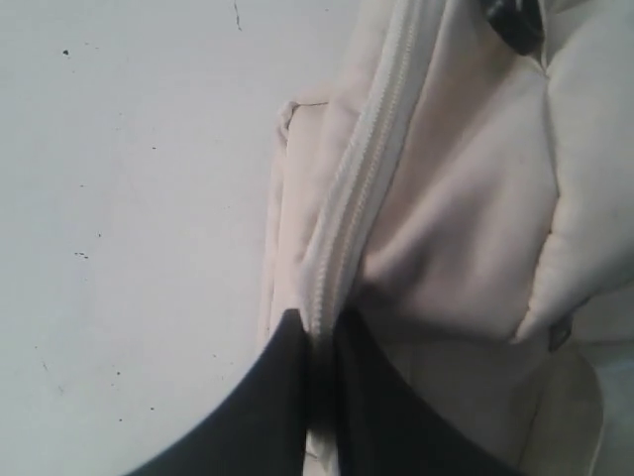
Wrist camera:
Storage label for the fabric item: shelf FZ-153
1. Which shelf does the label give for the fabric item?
The label gives shelf FZ-153.
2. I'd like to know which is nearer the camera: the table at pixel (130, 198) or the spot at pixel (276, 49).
the table at pixel (130, 198)
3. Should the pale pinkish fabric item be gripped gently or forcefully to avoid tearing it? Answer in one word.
Gently
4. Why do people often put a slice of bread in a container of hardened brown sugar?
The bread's moisture softens the sugar again.
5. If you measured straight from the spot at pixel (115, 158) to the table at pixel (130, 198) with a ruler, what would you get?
about 3.4 cm
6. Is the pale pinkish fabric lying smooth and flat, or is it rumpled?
Rumpled, with folds
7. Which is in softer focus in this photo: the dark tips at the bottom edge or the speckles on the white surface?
The dark tips at the bottom edge are in softer focus.
